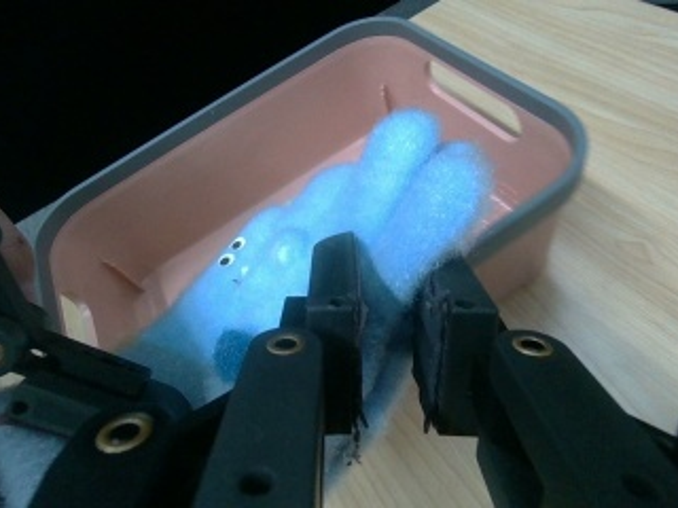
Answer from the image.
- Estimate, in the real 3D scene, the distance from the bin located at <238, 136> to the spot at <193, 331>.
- I get 227 millimeters.
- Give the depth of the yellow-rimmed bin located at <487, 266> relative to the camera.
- I'd need a view that shows the yellow-rimmed bin, and this one doesn't.
